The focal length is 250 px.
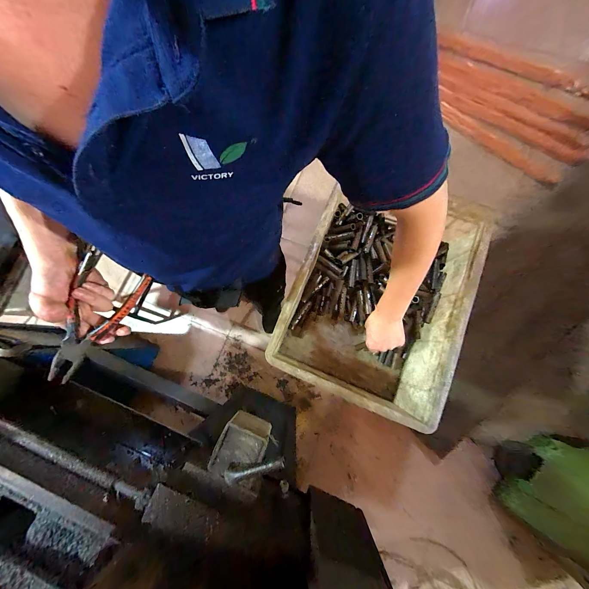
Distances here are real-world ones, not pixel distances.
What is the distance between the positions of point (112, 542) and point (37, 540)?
0.500ft

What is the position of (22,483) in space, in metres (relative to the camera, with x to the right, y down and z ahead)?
(-0.399, 0.278, 0.364)

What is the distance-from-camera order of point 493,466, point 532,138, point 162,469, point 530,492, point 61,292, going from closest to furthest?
point 61,292 → point 162,469 → point 530,492 → point 493,466 → point 532,138

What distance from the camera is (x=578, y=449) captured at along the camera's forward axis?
3.285 ft

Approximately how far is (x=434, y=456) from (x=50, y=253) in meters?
1.501

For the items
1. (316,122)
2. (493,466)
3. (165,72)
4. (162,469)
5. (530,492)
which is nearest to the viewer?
(165,72)

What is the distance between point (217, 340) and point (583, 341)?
1826 millimetres

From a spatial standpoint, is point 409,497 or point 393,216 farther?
point 409,497

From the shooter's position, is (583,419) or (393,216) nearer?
(393,216)

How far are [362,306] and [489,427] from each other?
4.145ft

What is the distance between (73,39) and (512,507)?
165.0 centimetres

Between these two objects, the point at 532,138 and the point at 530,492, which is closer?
the point at 530,492

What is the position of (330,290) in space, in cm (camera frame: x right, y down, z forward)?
(8.9, -1.0, 61.0)

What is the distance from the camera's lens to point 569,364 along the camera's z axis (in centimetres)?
121.7

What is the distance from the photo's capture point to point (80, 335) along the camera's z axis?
1.142 ft

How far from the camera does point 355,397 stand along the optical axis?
1.495ft

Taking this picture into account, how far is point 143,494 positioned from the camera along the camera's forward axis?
15.31 inches

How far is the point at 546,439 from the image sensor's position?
3.659 ft

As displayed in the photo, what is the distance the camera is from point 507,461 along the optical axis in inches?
44.18

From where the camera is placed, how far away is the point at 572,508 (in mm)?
902

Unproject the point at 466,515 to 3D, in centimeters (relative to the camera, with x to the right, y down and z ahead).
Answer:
(77.5, 99.8, 111.9)

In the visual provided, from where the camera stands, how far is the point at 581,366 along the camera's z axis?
1.170 meters

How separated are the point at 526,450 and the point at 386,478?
636 mm
